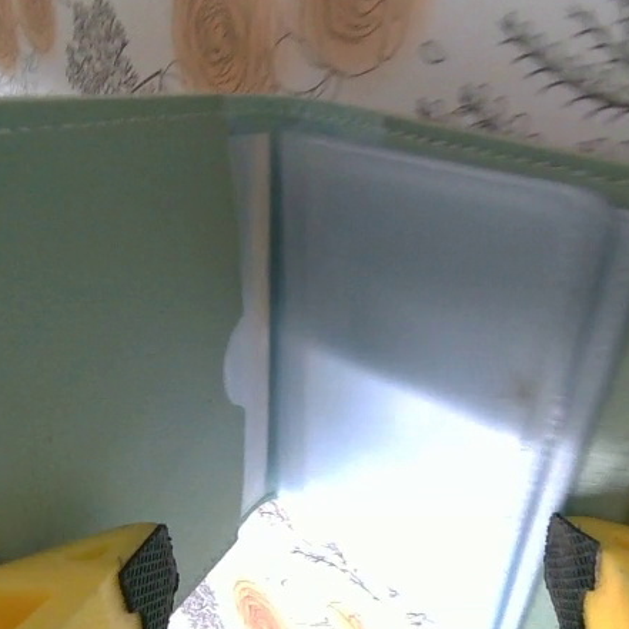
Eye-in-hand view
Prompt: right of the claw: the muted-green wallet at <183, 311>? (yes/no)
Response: No.

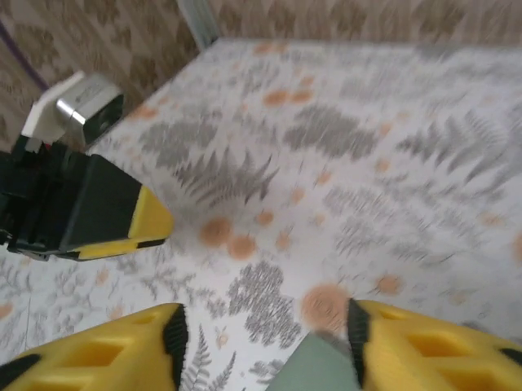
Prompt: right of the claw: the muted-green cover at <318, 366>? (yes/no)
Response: Yes.

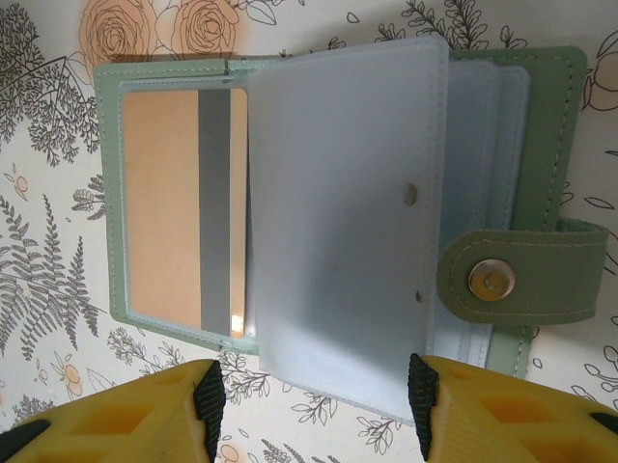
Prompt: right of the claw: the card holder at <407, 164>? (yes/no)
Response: Yes.

